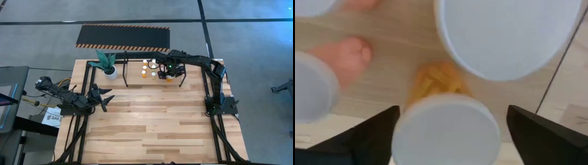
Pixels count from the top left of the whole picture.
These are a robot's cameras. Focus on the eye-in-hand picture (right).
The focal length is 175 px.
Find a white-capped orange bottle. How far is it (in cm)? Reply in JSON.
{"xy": [445, 131], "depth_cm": 7.1}
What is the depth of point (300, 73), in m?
0.062
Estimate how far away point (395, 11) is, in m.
0.160
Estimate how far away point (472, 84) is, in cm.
19.1
